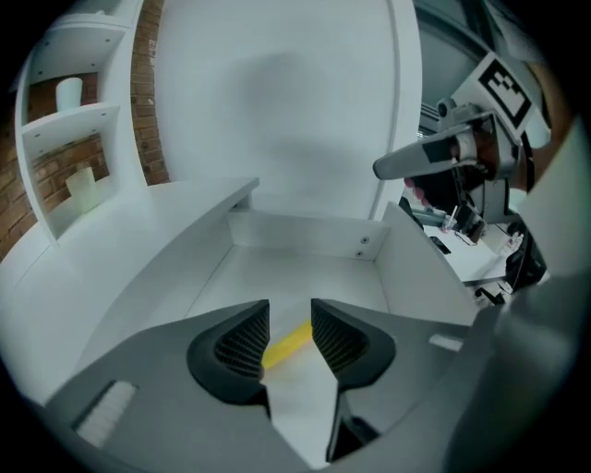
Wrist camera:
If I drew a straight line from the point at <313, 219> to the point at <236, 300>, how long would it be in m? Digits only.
0.180
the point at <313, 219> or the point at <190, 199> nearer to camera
point at <190, 199>
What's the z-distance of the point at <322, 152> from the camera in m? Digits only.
0.470
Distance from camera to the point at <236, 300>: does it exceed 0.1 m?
Yes.
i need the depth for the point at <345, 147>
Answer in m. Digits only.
0.443
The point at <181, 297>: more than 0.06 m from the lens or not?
Yes.
